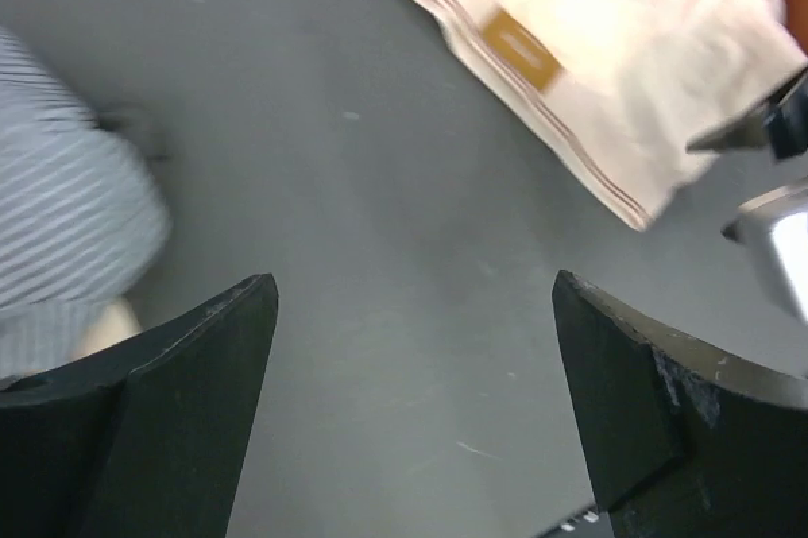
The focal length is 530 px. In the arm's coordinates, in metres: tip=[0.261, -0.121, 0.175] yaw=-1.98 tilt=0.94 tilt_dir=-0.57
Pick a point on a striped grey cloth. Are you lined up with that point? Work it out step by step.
Striped grey cloth: pixel (51, 232)
Where the gripper would land if it went straight down: (357, 267)
Error right in the image ≈ -0.141 m
Error up in the image ≈ 0.018 m
Image right, in the arm's axes = (cos(yaw), sin(yaw)) = (cos(-1.98), sin(-1.98)) = (-0.398, -0.917)
Image up, in the arm's axes = (-sin(yaw), cos(yaw)) = (0.917, -0.398)
Move = error right × image right + error up × image up = -0.141 × (-0.398, -0.917) + 0.018 × (0.917, -0.398) = (0.073, 0.122) m
Target = tip + move = (0.261, -0.121) + (0.073, 0.122) = (0.334, 0.001) m
Length of the move = √(0.073² + 0.122²) = 0.142 m
Lined up (within 0.02 m)? 0.142 ≥ 0.02, so no
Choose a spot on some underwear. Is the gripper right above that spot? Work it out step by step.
Underwear: pixel (603, 30)
Where the gripper would land if it went straight down: (357, 267)
Error right in the image ≈ 0.158 m
Error up in the image ≈ 0.151 m
Image right, in the arm's axes = (cos(yaw), sin(yaw)) = (cos(-1.98), sin(-1.98)) = (-0.398, -0.917)
Image up, in the arm's axes = (-sin(yaw), cos(yaw)) = (0.917, -0.398)
Move = error right × image right + error up × image up = 0.158 × (-0.398, -0.917) + 0.151 × (0.917, -0.398) = (0.076, -0.205) m
Target = tip + move = (0.261, -0.121) + (0.076, -0.205) = (0.337, -0.326) m
Length of the move = √(0.076² + (-0.205)²) = 0.219 m
Lined up (within 0.02 m)? 0.219 ≥ 0.02, so no
